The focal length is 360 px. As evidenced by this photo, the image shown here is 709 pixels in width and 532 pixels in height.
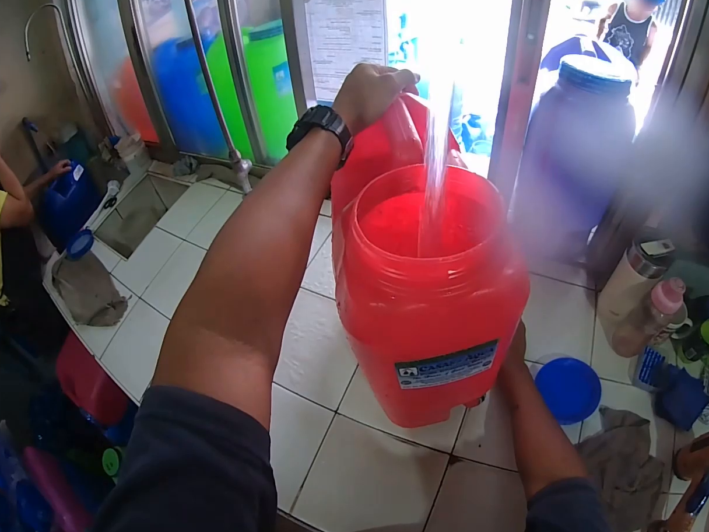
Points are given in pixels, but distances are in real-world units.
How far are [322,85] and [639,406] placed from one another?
0.890 meters

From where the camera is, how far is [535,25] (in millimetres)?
410

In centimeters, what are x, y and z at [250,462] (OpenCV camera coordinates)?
(-5.9, 9.8, 15.9)

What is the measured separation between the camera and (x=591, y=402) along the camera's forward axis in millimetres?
461

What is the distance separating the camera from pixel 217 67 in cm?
89.1

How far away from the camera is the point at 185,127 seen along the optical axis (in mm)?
1037

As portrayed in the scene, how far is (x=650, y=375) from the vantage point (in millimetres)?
470

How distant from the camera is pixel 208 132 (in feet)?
3.342

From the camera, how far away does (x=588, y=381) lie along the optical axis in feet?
1.533

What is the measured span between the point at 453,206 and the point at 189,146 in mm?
1090

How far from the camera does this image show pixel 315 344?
658 millimetres

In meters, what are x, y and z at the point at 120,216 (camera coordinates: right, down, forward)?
(-0.921, -0.172, 1.153)

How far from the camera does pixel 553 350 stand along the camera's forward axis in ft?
1.856

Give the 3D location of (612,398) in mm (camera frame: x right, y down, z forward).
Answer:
(431, 242, 472)

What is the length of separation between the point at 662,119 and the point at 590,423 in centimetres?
52.4
